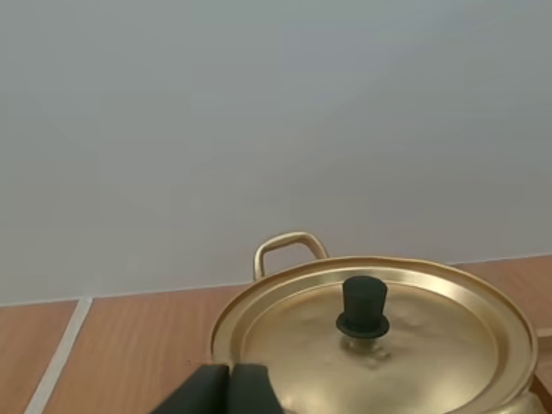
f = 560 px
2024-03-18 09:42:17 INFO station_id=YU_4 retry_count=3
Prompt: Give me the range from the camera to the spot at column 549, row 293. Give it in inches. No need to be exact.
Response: 17in

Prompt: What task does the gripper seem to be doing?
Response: Reaching for a pot or its lid

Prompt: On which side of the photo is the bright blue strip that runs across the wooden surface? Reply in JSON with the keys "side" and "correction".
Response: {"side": "left", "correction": "The strip is white, not bright blue."}

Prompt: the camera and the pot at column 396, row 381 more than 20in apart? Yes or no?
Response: no

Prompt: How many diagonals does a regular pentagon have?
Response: Five

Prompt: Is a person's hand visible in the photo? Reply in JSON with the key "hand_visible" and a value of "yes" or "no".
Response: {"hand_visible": "no"}

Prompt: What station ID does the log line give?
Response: The station ID in the log line is YU_4.

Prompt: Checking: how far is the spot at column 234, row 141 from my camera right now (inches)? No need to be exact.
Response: 18in

